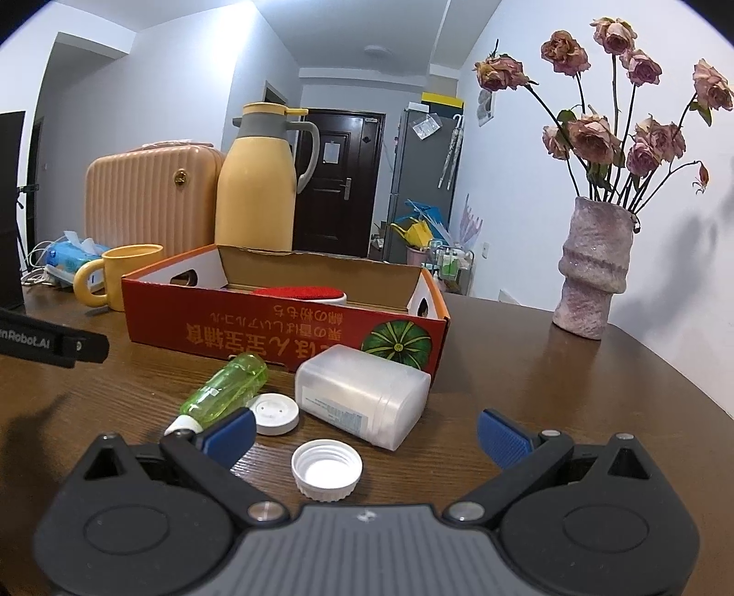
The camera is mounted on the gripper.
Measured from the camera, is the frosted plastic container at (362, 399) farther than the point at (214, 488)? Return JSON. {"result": true}
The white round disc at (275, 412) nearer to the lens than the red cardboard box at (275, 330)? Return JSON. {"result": true}
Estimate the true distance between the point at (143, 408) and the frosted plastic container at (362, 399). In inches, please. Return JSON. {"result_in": 6.8}
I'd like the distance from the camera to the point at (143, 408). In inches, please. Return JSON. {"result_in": 8.6}
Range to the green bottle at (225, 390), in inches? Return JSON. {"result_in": 8.6}
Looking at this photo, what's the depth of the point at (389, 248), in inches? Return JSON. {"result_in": 121.6}
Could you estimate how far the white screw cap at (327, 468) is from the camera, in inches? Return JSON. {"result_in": 7.5}
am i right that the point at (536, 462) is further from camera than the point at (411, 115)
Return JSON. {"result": false}
